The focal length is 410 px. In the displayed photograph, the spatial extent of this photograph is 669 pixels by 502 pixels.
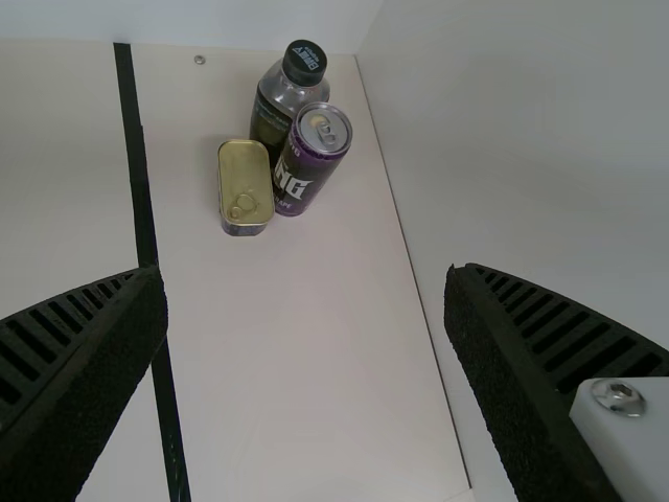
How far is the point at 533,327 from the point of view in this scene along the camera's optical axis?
84 millimetres

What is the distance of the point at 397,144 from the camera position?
54.1 cm

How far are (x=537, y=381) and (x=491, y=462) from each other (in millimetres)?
453

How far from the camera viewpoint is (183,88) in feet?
1.66

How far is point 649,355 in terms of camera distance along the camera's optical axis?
2.82 inches

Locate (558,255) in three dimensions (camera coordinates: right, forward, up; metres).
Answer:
(0.190, 0.348, -0.005)

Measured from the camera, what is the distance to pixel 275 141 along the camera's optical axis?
1.467ft

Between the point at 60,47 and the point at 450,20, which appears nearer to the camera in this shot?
the point at 450,20

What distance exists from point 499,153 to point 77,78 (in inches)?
18.45

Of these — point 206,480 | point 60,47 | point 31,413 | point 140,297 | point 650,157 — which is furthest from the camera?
point 60,47

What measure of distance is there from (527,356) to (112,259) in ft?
1.43

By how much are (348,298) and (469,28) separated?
314mm

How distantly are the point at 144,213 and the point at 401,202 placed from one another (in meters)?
0.32

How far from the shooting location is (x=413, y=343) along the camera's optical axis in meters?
0.51

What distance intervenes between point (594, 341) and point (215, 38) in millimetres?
569

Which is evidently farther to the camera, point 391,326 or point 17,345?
point 391,326

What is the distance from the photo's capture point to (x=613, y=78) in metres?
0.29

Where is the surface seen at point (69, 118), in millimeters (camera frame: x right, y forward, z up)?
(-293, 449, 145)

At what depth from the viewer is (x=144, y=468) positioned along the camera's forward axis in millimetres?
378

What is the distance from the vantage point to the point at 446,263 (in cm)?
48.0

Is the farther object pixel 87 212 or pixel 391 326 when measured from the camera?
pixel 391 326

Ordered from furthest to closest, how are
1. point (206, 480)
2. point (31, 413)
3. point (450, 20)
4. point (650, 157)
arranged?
point (450, 20), point (206, 480), point (650, 157), point (31, 413)

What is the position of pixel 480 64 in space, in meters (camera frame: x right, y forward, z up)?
(0.141, 0.397, 0.181)
